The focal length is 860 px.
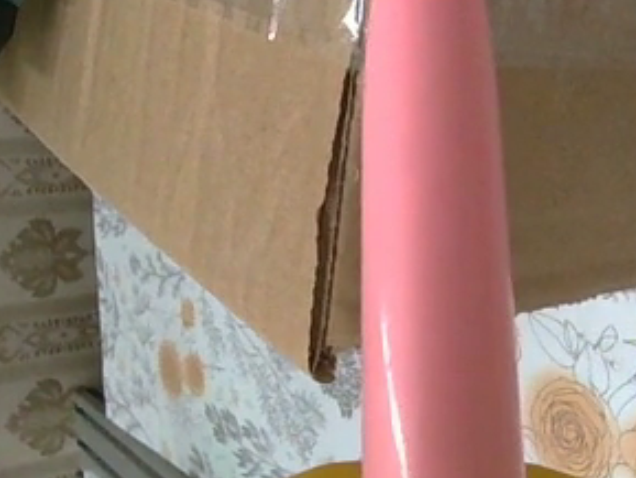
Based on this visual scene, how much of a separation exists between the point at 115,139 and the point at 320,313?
0.268ft

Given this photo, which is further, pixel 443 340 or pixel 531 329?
pixel 531 329

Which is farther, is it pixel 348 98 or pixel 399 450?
pixel 348 98

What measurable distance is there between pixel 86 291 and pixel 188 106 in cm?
69.0

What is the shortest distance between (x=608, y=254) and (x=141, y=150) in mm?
86

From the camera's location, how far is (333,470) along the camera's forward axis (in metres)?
0.090

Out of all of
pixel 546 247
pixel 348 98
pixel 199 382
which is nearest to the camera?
pixel 348 98

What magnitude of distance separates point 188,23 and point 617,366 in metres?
0.193

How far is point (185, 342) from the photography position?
58.1 centimetres

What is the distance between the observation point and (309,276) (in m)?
0.108

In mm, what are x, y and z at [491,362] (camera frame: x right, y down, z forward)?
(12, 9, 59)

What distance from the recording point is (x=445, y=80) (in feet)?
0.209

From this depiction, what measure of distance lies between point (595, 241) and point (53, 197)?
0.701 metres

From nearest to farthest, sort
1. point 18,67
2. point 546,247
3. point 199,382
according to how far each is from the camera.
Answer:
point 546,247, point 18,67, point 199,382

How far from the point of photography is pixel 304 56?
4.39 inches

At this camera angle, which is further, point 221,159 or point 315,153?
point 221,159

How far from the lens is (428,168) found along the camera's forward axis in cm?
6.2

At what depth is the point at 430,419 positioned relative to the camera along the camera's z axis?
0.191 ft

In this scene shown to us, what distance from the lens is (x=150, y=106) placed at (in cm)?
15.8

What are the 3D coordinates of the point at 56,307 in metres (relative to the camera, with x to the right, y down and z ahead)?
(-0.227, 0.058, 0.792)

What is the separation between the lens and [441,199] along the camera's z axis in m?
0.061

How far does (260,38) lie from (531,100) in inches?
1.55

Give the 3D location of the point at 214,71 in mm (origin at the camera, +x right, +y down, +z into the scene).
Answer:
(-16, -26, 135)
